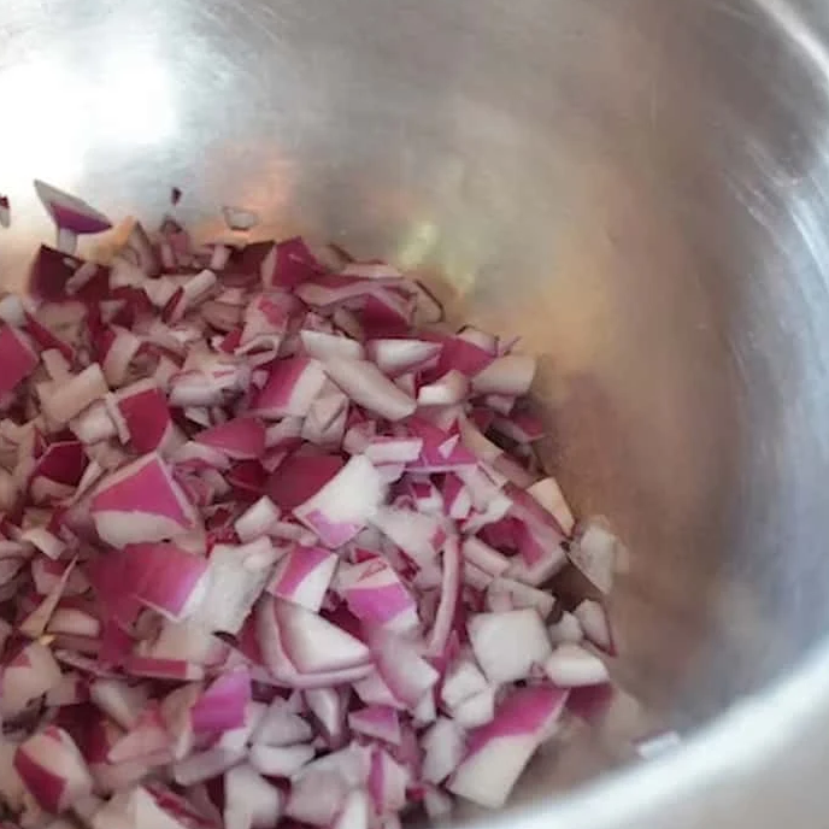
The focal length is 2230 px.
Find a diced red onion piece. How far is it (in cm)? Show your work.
Pixel: (506, 745)
Edges: (465, 798), (550, 688)
Size in the image = √((550 - 465)² + (798 - 688)²) = 139 px
Real size ≈ 1.8 cm
Depth = focal length × real size / size in the image = 2230 × 1.8 / 139 = 28.9 cm
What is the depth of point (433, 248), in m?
0.350
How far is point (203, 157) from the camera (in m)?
0.357
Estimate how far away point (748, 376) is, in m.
0.303
